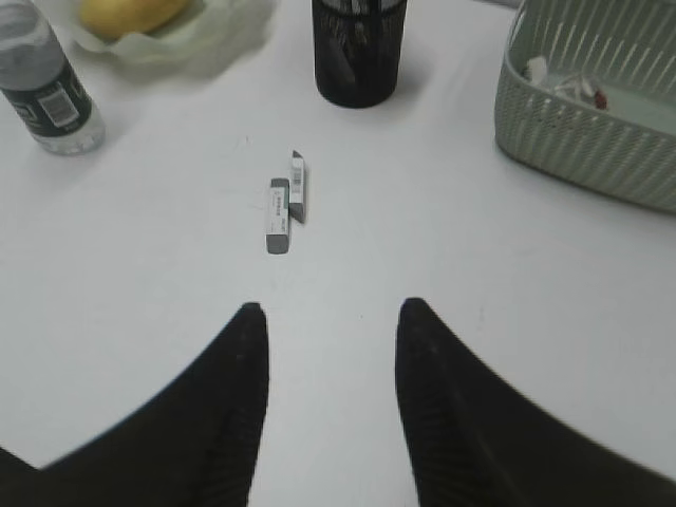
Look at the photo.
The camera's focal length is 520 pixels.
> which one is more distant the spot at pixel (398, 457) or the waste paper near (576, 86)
The waste paper near (576, 86)
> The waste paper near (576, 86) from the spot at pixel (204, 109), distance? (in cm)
32cm
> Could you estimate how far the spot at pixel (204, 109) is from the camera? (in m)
0.46m
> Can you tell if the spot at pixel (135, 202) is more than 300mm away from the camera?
Yes
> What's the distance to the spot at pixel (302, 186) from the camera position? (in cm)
40cm
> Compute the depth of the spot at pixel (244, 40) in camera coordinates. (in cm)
51cm
